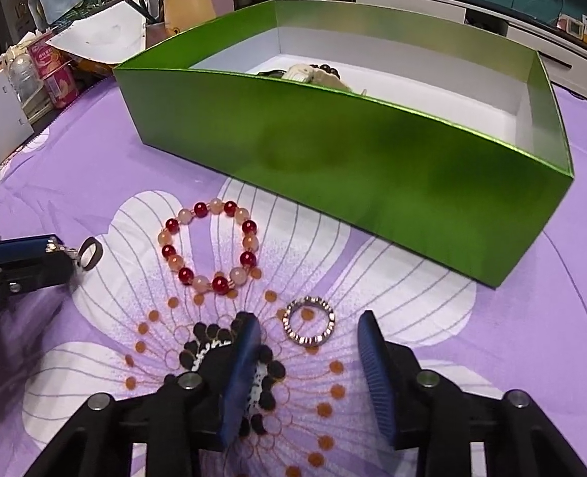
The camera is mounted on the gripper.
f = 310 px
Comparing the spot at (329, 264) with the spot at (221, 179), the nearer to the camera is the spot at (329, 264).
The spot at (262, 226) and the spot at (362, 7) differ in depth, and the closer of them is the spot at (262, 226).
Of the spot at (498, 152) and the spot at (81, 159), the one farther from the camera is the spot at (81, 159).
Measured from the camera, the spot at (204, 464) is 9.6 centimeters away.
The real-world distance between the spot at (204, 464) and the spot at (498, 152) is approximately 15.6 centimeters.
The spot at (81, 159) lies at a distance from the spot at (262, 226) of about 20.8 centimeters.
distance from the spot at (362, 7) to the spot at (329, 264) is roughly 25.3 centimeters
